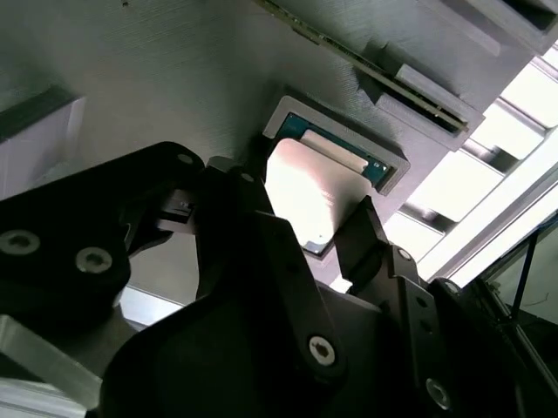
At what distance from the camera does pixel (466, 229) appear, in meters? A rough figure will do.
0.18 m
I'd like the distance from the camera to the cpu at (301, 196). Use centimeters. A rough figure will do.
14 cm
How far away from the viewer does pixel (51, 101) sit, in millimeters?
127 mm
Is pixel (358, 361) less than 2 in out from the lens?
nope
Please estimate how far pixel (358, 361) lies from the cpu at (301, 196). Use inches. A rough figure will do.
3 in
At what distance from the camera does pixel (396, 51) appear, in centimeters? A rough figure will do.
12 cm
